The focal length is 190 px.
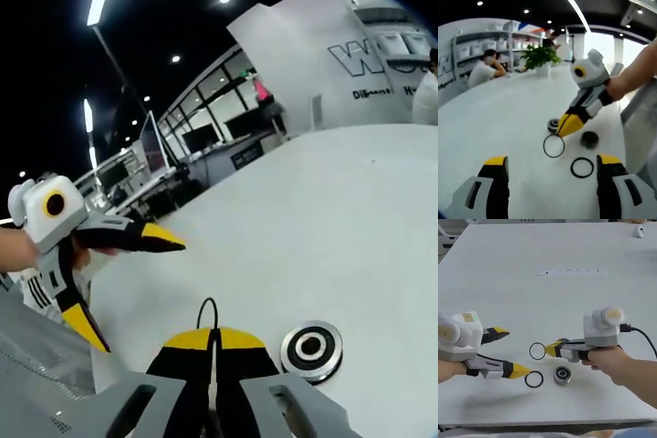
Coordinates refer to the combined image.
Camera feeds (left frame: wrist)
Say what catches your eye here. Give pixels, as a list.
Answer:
- ring [207,313]

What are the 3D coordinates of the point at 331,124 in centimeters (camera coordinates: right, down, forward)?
(133.5, -113.8, 180.7)

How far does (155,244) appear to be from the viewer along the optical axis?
18.9cm

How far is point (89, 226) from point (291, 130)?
256.1 centimetres

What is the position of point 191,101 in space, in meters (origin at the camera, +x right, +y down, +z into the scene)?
(-0.594, -2.733, 3.858)

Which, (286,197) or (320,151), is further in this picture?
(320,151)

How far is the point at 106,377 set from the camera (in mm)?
133

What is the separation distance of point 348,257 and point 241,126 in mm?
3375

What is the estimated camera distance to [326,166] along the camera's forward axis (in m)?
0.393

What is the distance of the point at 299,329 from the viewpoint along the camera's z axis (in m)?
0.106

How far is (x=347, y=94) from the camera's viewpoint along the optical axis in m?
1.487

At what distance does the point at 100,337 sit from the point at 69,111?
368.0 cm

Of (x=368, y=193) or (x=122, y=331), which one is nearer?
(x=122, y=331)

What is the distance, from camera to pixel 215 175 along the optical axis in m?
2.263

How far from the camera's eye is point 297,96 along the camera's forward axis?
1.847m

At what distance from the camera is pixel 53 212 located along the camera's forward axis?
142mm

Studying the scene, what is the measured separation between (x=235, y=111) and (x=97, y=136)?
3.046m

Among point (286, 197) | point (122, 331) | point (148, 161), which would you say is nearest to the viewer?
point (122, 331)
